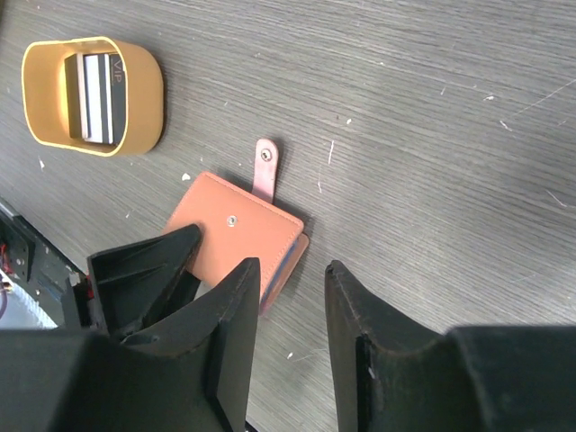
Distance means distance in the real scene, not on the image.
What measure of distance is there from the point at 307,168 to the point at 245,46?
0.109 metres

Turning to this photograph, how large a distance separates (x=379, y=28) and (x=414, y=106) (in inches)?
2.16

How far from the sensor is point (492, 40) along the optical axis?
0.208 meters

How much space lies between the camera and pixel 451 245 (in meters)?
0.236

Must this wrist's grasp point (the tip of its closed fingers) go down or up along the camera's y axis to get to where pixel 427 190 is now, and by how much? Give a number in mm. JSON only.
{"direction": "up", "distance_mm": 36}

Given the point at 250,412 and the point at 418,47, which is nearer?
the point at 418,47

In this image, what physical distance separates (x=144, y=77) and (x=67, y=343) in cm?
34.3

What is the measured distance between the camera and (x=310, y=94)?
0.910 ft

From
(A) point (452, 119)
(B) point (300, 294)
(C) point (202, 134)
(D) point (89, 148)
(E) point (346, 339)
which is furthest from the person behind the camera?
(D) point (89, 148)

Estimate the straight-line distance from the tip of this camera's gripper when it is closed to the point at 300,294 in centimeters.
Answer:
16.5

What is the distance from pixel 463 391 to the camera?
1.31 inches

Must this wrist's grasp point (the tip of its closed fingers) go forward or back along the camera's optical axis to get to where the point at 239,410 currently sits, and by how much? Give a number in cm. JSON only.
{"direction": "back", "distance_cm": 5.2}

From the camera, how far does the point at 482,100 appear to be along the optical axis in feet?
0.707

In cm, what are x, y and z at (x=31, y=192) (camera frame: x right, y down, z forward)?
(-35.6, -3.3, 54.7)

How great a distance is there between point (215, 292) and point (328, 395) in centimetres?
23.9

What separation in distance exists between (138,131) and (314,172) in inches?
6.53

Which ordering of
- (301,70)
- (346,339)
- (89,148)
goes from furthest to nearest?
(89,148)
(301,70)
(346,339)

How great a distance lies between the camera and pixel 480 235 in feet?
0.741

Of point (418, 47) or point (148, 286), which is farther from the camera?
point (148, 286)

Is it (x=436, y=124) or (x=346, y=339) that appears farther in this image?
(x=436, y=124)

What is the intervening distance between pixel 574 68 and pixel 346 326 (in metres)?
0.194

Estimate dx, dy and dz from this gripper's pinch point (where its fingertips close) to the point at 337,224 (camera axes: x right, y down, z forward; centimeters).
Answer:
(3.5, -1.4, 13.1)

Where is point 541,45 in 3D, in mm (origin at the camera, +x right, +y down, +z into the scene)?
(131, -88, 196)

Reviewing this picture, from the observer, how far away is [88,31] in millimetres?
415

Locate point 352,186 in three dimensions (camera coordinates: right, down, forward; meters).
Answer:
(0.045, -0.020, 0.269)

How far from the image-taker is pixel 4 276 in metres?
0.640

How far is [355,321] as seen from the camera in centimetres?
8.5
